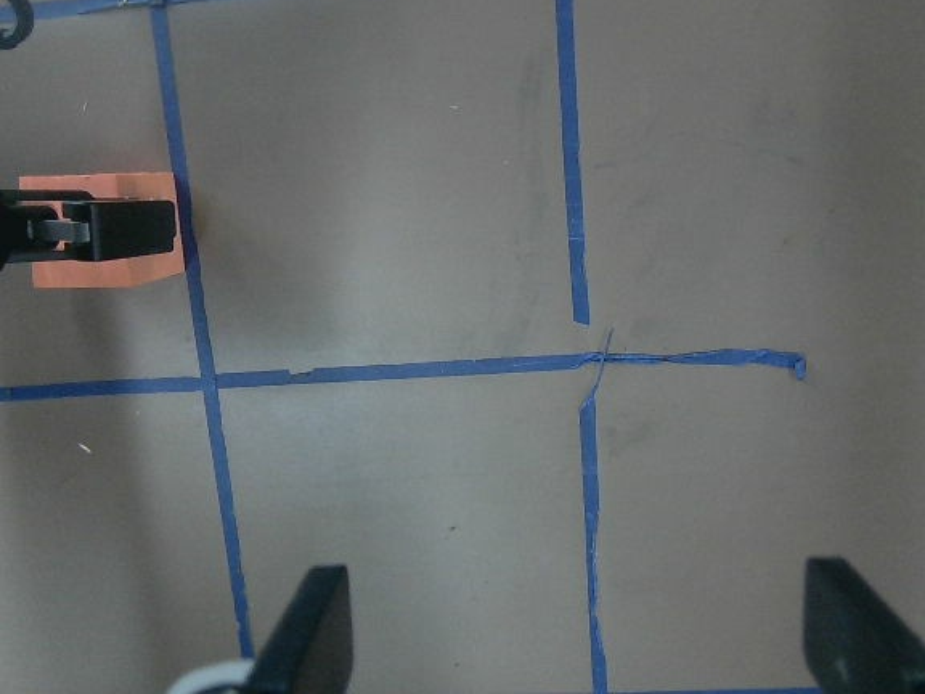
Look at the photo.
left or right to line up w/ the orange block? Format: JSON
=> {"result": "left"}
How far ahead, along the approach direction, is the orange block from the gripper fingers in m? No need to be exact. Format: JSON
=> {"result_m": 0.26}
